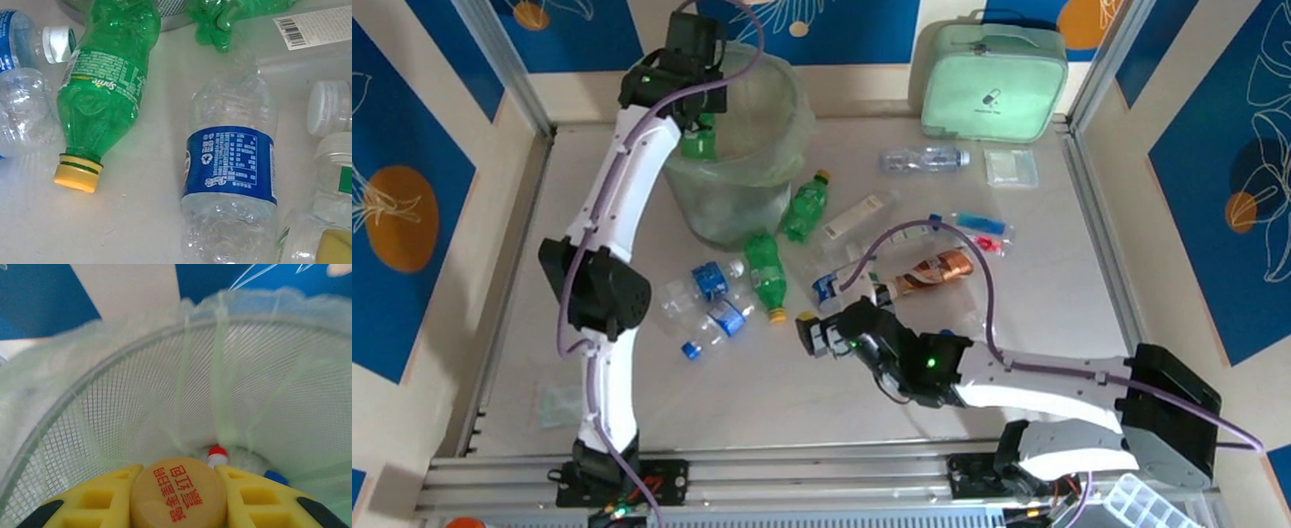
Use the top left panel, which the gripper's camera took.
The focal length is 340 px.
Along the tool's pointing axis, how far past the tip is the white-capped bottle at (349, 175)?
Answer:
9.6 cm
How far do I need to slide sideways to line up with the white-capped bottle at (349, 175)?
Answer:
right by 11.3 cm
